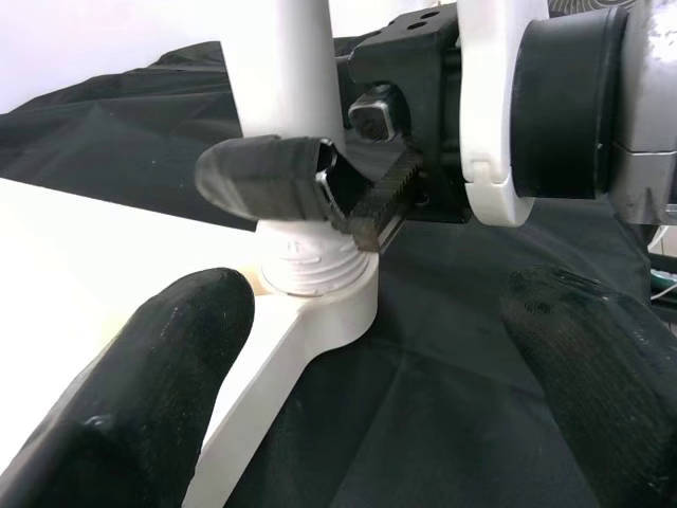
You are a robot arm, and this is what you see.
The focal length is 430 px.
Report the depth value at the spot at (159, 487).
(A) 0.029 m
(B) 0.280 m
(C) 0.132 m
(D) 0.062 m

D

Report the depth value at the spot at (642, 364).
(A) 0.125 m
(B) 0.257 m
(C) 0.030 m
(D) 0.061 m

D

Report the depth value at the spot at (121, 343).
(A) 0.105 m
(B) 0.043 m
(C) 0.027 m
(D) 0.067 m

D

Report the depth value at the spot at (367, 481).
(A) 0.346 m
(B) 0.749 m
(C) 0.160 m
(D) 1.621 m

C

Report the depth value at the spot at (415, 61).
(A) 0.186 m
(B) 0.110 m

B

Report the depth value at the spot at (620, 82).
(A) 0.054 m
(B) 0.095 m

B

